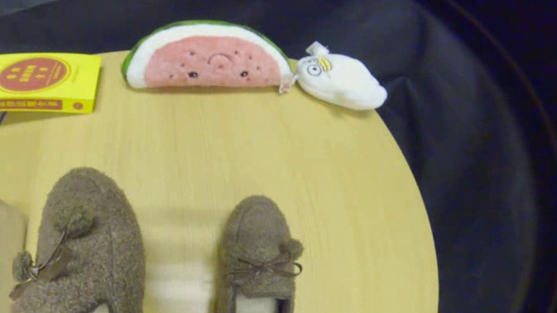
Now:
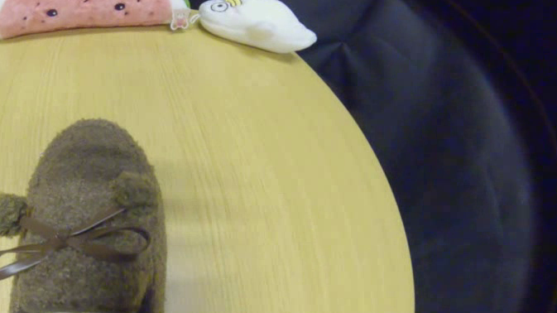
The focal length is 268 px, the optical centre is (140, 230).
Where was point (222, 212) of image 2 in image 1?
[320, 244]
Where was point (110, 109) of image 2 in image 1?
[253, 170]
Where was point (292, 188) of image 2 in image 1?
[360, 227]
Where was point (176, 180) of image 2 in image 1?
[296, 223]
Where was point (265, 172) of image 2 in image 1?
[345, 217]
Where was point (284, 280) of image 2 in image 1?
[351, 287]
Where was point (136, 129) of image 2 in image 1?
[271, 187]
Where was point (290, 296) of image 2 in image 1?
[353, 296]
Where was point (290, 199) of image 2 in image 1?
[359, 236]
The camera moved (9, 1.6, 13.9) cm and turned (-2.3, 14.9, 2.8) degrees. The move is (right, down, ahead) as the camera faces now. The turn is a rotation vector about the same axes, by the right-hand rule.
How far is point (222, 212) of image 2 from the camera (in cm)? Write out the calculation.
Same point in image 1: (320, 244)
Lens distortion: too large to triangulate
Depth: about 21.0 cm
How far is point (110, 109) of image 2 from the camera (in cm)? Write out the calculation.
Same point in image 1: (253, 170)
Lens distortion: too large to triangulate
Depth: about 23.4 cm
